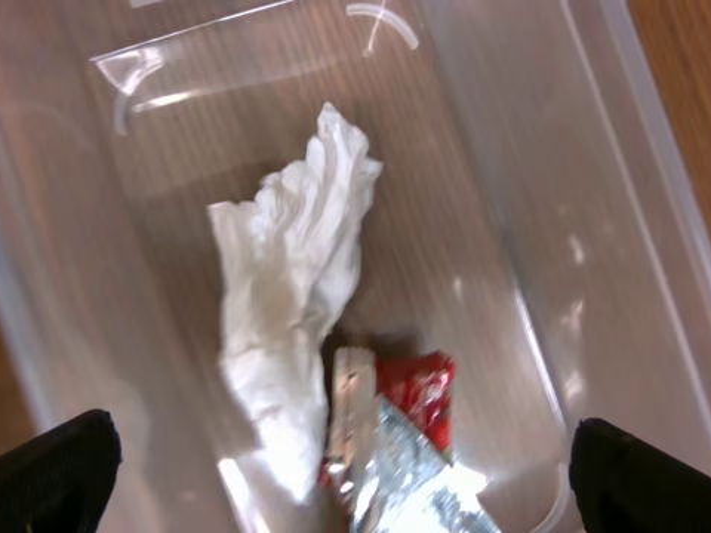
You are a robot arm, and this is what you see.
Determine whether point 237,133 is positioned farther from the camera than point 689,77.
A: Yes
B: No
B
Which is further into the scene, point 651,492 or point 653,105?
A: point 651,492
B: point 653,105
B
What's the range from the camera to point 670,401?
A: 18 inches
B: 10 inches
B
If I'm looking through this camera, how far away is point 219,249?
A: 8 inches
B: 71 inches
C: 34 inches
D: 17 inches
A
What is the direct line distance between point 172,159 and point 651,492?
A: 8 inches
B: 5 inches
A
